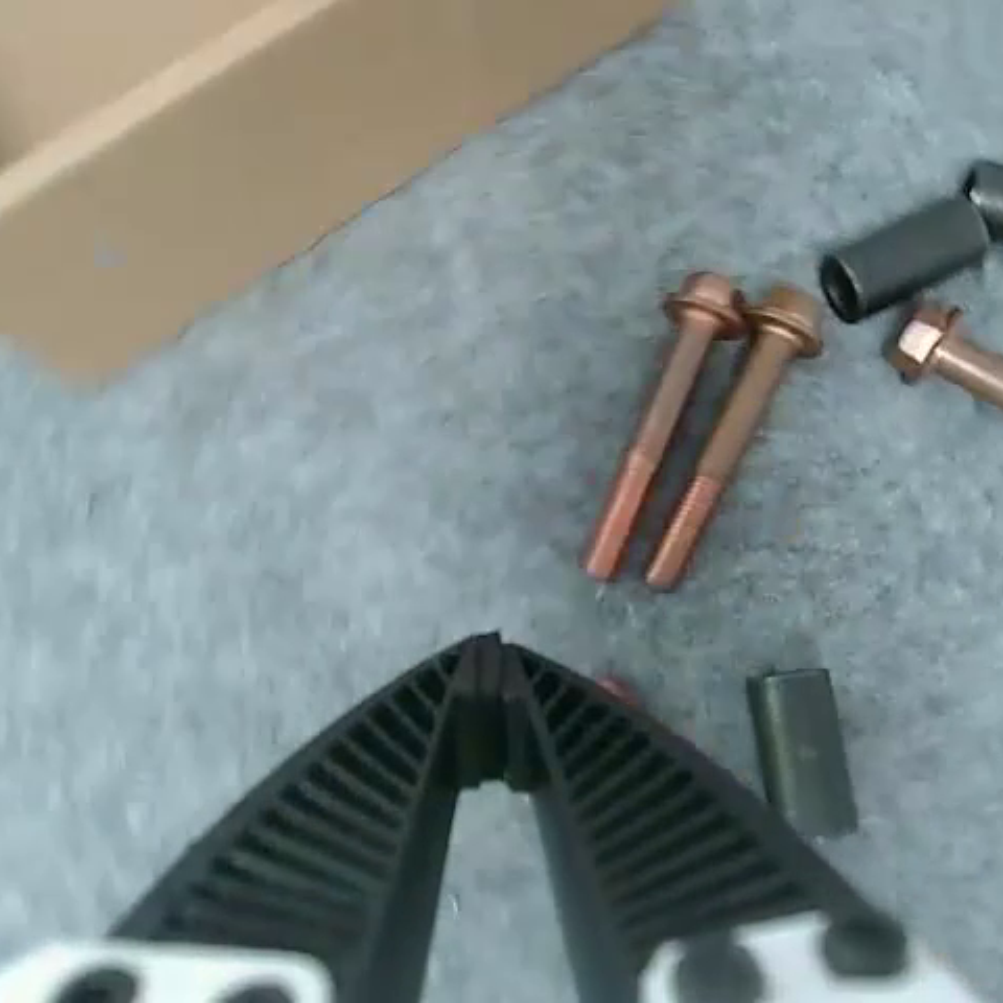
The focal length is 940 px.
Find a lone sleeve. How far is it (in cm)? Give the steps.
Position in the image: (801, 747)
Opposite edges: (787, 672), (816, 839)
Apparent size = √((816 - 787)² + (839 - 672)²) = 169 px
True size ≈ 3.4 cm
Depth = focal length · true size / apparent size = 940 · 3.4 / 169 = 18.9 cm
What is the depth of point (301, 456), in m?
0.233
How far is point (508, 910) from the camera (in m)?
0.209
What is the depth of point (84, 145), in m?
0.175
